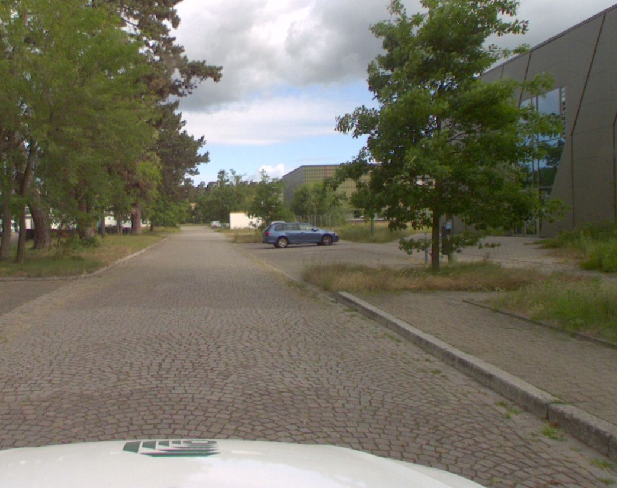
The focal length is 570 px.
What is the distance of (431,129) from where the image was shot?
1379 centimetres

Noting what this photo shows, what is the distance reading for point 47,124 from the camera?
1436 centimetres

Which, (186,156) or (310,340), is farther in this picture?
(186,156)

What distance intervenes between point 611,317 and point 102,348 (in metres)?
6.06

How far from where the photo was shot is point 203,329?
27.0 feet

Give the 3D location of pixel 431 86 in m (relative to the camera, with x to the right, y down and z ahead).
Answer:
(2.85, -3.92, 15.47)

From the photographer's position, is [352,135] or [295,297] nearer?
[295,297]

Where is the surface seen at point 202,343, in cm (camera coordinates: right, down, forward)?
(-137, 124, 717)

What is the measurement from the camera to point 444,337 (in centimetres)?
773

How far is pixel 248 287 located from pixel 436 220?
15.4 feet

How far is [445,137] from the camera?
13818 mm

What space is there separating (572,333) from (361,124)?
7.82 metres

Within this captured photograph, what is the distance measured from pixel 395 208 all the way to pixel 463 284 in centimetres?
320

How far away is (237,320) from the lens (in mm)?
8989

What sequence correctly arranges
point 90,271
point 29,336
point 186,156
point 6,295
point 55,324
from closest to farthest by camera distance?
point 29,336 → point 55,324 → point 6,295 → point 90,271 → point 186,156

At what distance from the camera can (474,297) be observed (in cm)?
1119

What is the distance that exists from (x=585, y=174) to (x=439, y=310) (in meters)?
23.5

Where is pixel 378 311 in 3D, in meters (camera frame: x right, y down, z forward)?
(1.00, 1.05, 9.80)

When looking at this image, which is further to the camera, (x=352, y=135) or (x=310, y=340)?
(x=352, y=135)

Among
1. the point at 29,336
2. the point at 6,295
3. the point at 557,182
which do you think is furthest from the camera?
the point at 557,182

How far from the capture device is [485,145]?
44.2 feet

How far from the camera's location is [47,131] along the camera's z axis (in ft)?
44.2

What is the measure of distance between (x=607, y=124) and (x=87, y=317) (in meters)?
26.3
